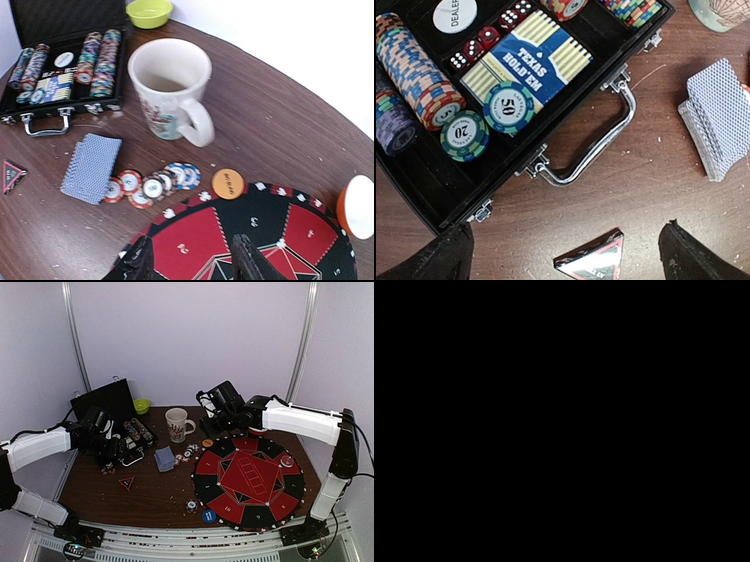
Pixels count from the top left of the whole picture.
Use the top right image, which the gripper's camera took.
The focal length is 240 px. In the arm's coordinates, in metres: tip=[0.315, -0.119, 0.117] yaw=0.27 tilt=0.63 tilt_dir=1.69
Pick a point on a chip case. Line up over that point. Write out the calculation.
Chip case: at (535, 144)
Spot straight below the gripper: (554, 199)
Error right in the picture ~ -0.014 m
Error up in the picture ~ 0.045 m
Picture right, in the arm's axes = (cos(yaw), sin(yaw)) = (cos(0.27), sin(0.27)) = (0.964, 0.267)
Picture up, in the arm's axes = (-sin(yaw), cos(yaw)) = (-0.267, 0.964)
Move = error right * picture right + error up * picture up = -0.014 * (0.964, 0.267) + 0.045 * (-0.267, 0.964) = (-0.026, 0.040) m
New position = tip + move = (0.315, -0.119) + (-0.026, 0.040) = (0.289, -0.079) m
Length of the move = sqrt((-0.026)**2 + 0.040**2) = 0.048 m
Lined up before moving (within 0.02 m)? 0.048 >= 0.02, so no
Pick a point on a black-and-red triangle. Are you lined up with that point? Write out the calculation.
Black-and-red triangle: at (594, 262)
Spot straight below the gripper: (554, 199)
Error right in the picture ~ 0.035 m
Error up in the picture ~ -0.060 m
Picture right, in the arm's axes = (cos(yaw), sin(yaw)) = (cos(0.27), sin(0.27)) = (0.964, 0.267)
Picture up, in the arm's axes = (-sin(yaw), cos(yaw)) = (-0.267, 0.964)
Move = error right * picture right + error up * picture up = 0.035 * (0.964, 0.267) + (-0.060) * (-0.267, 0.964) = (0.050, -0.048) m
New position = tip + move = (0.315, -0.119) + (0.050, -0.048) = (0.365, -0.167) m
Length of the move = sqrt(0.050**2 + (-0.048)**2) = 0.069 m
Lined up (within 0.02 m)? 0.069 >= 0.02, so no
